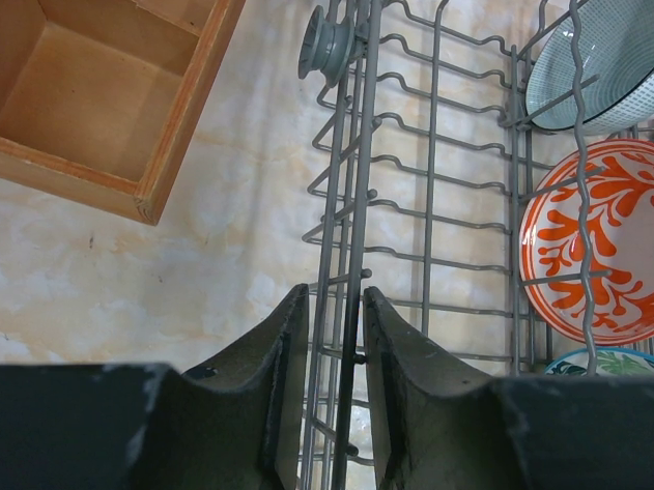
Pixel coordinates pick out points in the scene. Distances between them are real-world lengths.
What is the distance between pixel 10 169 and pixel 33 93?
0.175ft

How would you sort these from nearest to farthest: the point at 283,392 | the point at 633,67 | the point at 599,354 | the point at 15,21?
1. the point at 283,392
2. the point at 15,21
3. the point at 599,354
4. the point at 633,67

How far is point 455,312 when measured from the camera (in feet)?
0.852

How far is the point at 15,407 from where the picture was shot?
0.033 metres

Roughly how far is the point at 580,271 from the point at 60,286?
0.289 metres

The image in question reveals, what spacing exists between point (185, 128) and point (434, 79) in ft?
0.601

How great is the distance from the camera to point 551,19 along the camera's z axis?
33.9 cm

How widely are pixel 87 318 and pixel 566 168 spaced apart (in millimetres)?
286

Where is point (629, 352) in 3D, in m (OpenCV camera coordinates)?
(0.170, 0.060, 0.221)

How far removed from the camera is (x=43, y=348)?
0.620ft

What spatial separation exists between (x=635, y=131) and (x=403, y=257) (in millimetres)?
245

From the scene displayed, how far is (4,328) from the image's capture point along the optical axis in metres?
0.186

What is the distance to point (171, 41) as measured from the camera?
0.662 feet

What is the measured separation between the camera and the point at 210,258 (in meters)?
0.220

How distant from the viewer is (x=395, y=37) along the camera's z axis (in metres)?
0.285

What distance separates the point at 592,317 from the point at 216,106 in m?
0.252

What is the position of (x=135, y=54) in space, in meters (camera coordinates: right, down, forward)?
(-0.105, -0.105, 0.222)

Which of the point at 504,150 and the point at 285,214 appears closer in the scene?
the point at 285,214

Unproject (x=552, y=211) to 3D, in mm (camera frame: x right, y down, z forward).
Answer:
(151, -22, 266)

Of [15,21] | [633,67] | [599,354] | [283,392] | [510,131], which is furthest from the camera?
[510,131]

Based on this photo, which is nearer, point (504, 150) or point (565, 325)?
point (565, 325)

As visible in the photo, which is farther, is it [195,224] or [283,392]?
[195,224]

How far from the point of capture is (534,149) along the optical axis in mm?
306
